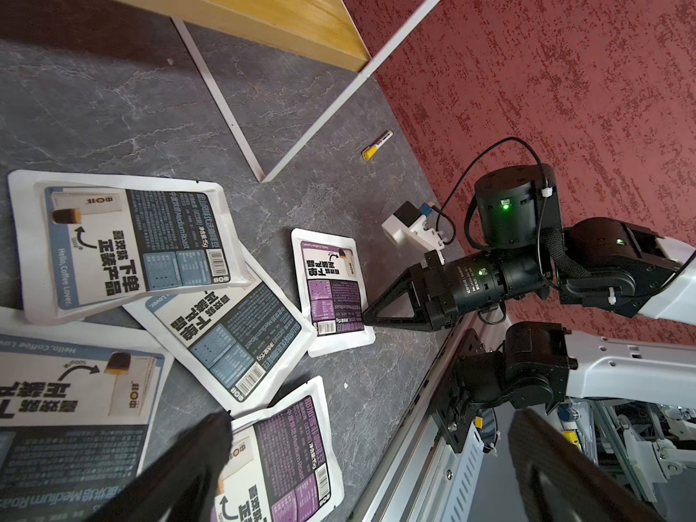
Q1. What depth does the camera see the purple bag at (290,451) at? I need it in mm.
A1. 234 millimetres

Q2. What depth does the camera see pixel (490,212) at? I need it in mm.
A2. 267 millimetres

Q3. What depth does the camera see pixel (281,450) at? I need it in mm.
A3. 230 millimetres

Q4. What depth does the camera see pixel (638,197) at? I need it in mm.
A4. 483 millimetres

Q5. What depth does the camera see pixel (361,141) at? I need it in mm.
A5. 498 millimetres

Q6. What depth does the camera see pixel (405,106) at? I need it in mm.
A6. 679 millimetres

